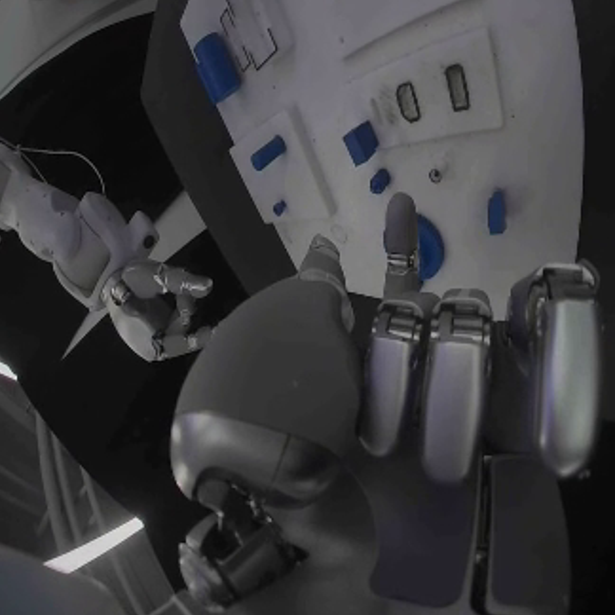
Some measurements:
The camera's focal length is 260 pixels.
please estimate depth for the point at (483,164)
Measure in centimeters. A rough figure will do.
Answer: 13 centimeters or so.
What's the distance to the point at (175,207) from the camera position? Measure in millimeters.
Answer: Around 1347 millimeters.
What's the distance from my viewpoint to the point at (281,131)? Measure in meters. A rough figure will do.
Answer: 0.23 meters from the camera.
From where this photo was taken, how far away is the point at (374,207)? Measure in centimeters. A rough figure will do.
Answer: Estimated at 23 centimeters.
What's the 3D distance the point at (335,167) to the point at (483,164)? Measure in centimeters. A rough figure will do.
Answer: Somewhere around 14 centimeters.
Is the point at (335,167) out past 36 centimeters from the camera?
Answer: No
